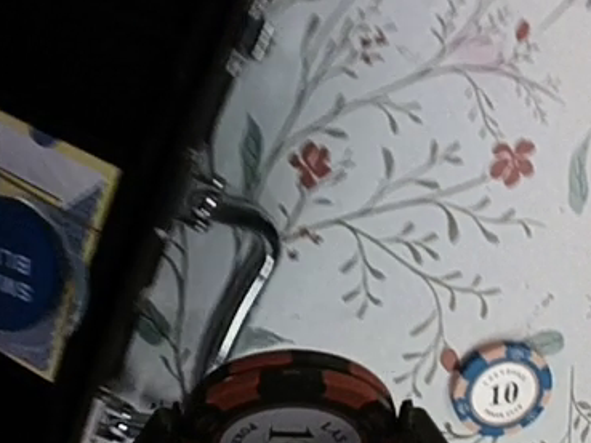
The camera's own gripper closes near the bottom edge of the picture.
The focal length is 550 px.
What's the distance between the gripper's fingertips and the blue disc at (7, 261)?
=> 12.3 cm
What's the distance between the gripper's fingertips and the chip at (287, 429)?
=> 0.9 cm
